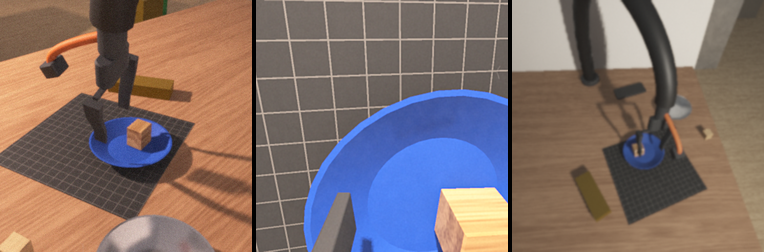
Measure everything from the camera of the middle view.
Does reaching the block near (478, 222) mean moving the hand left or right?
right
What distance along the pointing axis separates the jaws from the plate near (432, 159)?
4.9 centimetres
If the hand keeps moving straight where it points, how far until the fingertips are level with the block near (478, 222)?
1.8 centimetres
